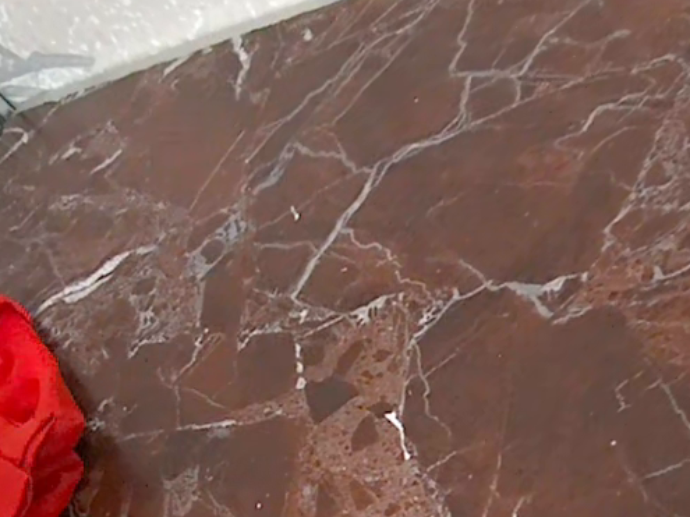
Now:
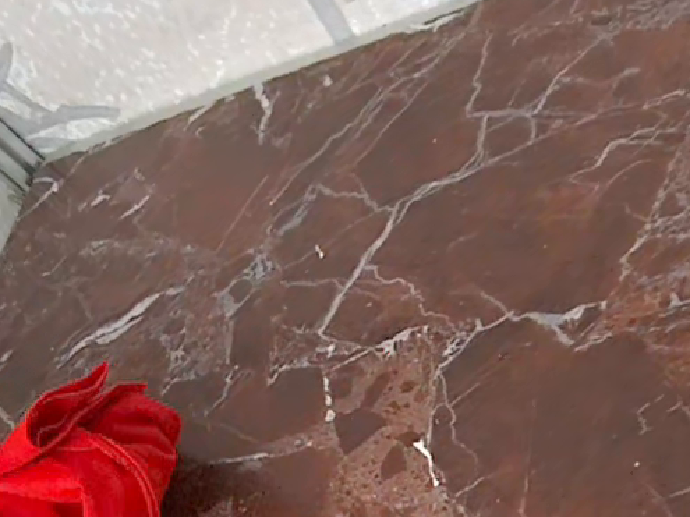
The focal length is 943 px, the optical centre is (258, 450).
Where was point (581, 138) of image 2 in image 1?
[568, 102]
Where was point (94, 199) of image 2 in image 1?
[64, 152]
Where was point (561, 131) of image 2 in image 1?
[546, 94]
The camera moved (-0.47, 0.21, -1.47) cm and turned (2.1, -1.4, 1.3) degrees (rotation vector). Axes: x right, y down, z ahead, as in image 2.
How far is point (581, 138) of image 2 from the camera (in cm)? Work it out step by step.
Match in image 1: (568, 102)
Lens distortion: small, but non-square pixels can throw off triangulation
Depth ≈ 45.6 cm
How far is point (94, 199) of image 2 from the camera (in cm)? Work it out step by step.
Match in image 1: (64, 152)
Lens distortion: small, but non-square pixels can throw off triangulation
Depth ≈ 76.8 cm
